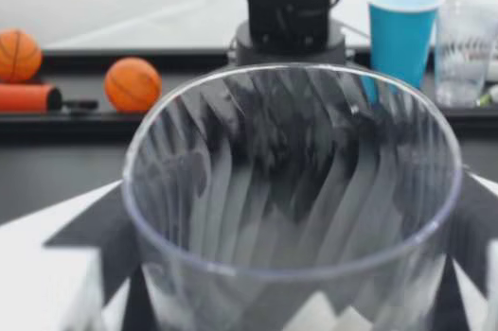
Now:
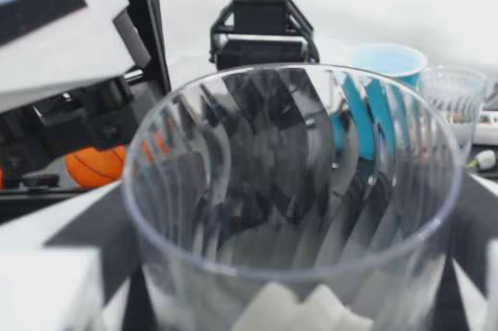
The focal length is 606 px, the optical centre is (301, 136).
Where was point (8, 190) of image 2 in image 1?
[52, 112]
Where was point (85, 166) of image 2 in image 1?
[124, 92]
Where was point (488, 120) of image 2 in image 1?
out of view
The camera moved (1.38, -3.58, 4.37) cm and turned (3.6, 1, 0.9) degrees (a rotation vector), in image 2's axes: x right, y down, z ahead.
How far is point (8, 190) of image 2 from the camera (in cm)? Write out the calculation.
In image 1: (52, 112)
Lens distortion: small
Without the rotation = (52, 112) rotated by (-3.6, -1, -0.9) degrees = (40, 154)
Parallax in y = 154 − 190 = -36 px
Pixels from centre = 154 − 136 = 18 px
Depth = (focal length × move down − pixels from centre × move ahead) / parallax = (606 × (-3.58) − 18 × 4.37) / (-36) = (-2169.48 − 78.66) / (-36) = -2248.14 / (-36) = 62.4 cm
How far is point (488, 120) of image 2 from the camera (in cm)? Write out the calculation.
In image 1: out of view, so can't triangulate
Depth ≈ 73.0 cm
